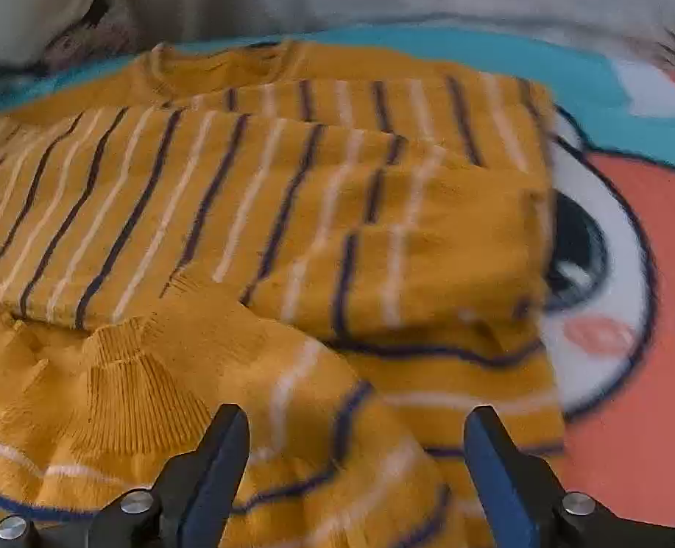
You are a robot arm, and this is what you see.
Tell me which of point column 448, row 91 and point column 299, row 282 sits nearer to the lens.
Point column 299, row 282 is in front.
Give me the range from the camera to point column 199, row 81.
About 10.8 in from the camera.
Of the two, point column 435, row 410 and point column 244, row 57, which is closest to the camera?
Point column 435, row 410 is closest.
